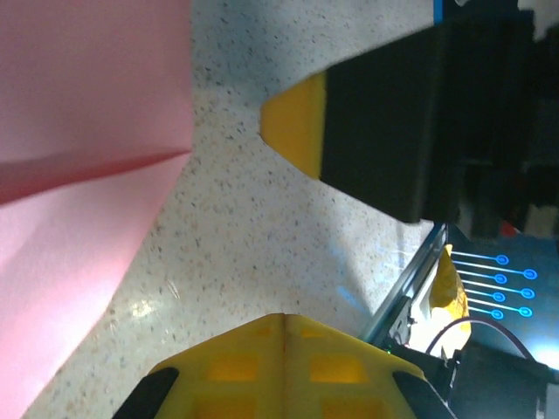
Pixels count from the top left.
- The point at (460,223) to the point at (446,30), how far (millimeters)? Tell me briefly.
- Taking depth into account, the point at (460,223) and the point at (446,30) are 60 millimeters apart.
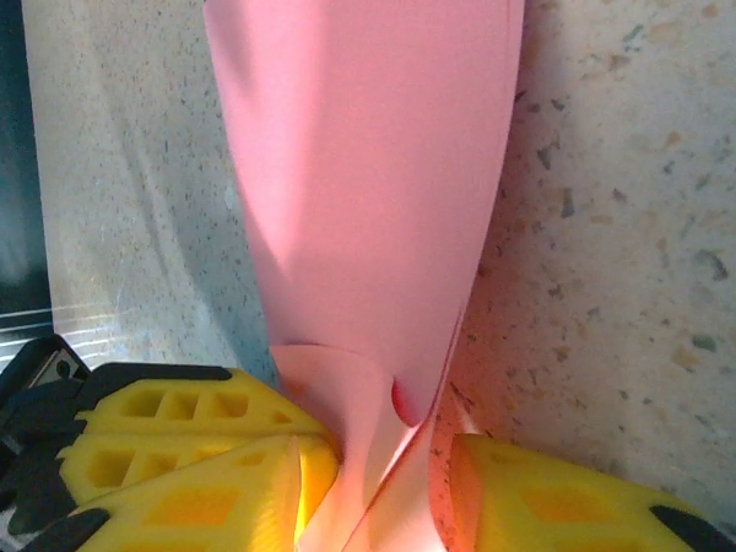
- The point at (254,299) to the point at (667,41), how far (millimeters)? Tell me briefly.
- Taking depth into account, the point at (254,299) and the point at (667,41) are 132 millimeters apart.
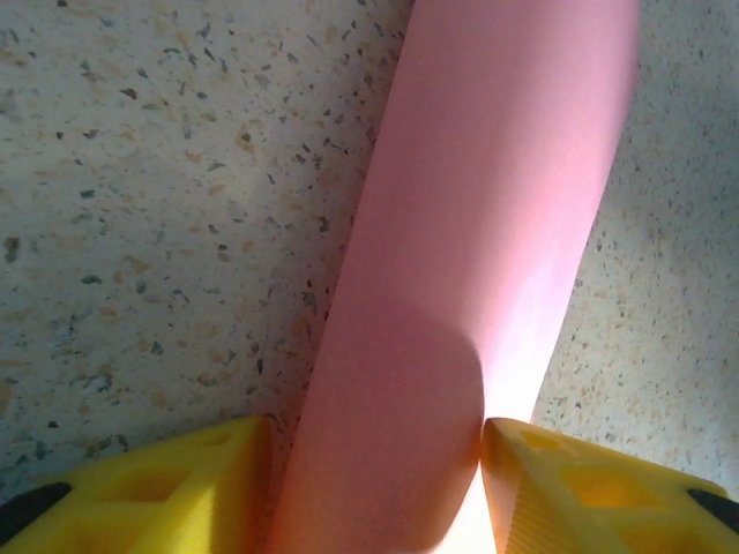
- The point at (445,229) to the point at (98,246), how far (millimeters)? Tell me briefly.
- Taking depth into account, the point at (445,229) and the point at (98,246) are 67 millimeters apart.
